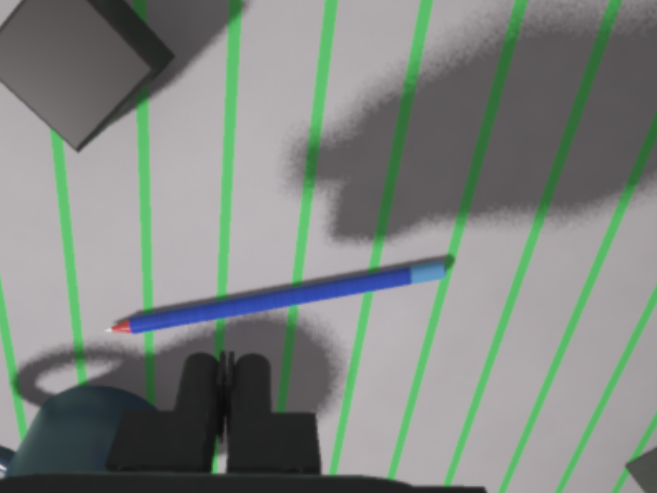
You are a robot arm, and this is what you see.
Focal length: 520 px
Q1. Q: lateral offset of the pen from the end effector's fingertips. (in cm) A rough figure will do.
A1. Right by 2 cm

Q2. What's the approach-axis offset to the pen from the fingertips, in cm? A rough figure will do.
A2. Approximately 6 cm

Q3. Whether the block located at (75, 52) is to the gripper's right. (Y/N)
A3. N

